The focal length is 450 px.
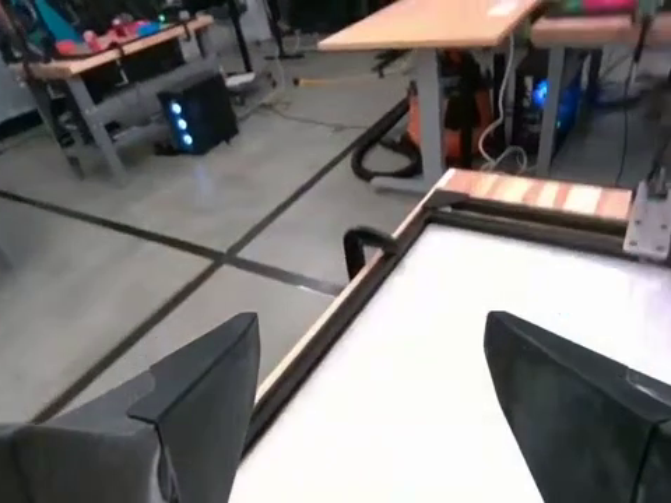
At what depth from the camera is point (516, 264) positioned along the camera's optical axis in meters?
0.642

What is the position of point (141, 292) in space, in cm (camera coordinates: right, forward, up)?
(-75.1, 173.7, -16.0)

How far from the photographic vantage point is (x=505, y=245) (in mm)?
683

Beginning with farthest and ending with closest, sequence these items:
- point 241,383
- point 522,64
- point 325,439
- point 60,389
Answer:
point 522,64 > point 60,389 > point 325,439 > point 241,383

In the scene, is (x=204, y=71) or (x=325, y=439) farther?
(x=204, y=71)

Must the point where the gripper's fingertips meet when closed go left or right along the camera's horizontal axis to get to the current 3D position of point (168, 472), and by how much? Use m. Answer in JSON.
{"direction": "left", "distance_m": 0.031}

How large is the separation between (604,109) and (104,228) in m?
2.615

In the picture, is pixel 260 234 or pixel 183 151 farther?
pixel 183 151

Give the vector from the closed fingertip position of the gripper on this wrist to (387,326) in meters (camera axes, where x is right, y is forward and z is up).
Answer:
(0.058, 0.469, -0.076)

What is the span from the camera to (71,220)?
2.337 m

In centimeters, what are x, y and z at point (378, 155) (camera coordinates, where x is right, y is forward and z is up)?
(22.5, 241.7, 50.9)

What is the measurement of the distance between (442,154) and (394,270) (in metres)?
1.221

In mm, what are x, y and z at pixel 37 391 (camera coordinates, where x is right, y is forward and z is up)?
(-936, 1389, -441)

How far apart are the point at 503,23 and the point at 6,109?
3062 mm

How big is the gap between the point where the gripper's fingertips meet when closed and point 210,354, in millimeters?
42

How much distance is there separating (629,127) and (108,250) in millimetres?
2492

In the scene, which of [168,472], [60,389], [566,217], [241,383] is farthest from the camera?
[60,389]

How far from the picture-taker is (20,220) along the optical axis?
2413 millimetres

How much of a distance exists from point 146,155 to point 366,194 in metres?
1.649

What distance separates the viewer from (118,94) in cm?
229.1

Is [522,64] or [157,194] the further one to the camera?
[157,194]

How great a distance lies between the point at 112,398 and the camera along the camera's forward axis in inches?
2.54

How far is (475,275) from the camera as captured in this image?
0.634m

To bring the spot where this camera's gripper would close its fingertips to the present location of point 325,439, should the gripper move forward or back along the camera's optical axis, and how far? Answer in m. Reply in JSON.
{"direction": "forward", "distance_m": 0.350}

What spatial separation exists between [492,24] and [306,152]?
4.437ft

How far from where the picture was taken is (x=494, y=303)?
0.586 m

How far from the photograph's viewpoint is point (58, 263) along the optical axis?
199.2 cm
